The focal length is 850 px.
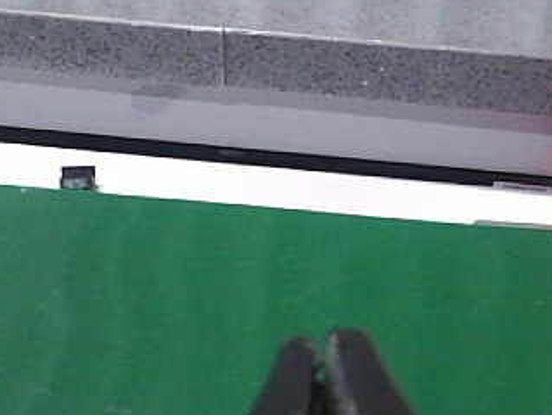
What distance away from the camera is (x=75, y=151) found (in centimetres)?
58.4

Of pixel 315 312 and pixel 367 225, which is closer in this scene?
pixel 315 312

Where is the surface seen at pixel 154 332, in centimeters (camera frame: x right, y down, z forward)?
(-4.2, 4.4, 30.5)

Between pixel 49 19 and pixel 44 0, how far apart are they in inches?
1.19

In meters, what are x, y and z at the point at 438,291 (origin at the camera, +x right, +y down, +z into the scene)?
(0.063, 0.032, 0.329)

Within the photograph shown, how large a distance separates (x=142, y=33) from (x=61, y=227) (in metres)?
0.199

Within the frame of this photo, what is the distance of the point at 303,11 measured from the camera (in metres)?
0.556

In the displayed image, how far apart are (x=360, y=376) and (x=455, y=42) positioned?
439 millimetres

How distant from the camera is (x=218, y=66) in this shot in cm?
53.1

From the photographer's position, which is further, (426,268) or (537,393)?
(426,268)

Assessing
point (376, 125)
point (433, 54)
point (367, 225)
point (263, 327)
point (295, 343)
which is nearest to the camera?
point (295, 343)

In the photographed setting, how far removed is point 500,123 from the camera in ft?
1.727

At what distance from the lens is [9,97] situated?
0.586 meters

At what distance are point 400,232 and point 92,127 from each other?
293mm

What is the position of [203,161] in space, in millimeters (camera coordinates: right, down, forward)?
(-49, -31, 581)

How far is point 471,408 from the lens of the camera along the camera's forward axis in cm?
27.4

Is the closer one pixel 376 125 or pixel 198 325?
pixel 198 325

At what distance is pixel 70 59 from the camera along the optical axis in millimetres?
547

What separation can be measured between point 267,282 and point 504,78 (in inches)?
9.54

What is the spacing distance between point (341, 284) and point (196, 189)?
0.228 metres

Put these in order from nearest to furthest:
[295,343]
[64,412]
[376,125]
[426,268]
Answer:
[295,343] → [64,412] → [426,268] → [376,125]

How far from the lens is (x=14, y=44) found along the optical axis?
549 mm

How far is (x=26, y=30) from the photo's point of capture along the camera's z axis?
21.35 inches
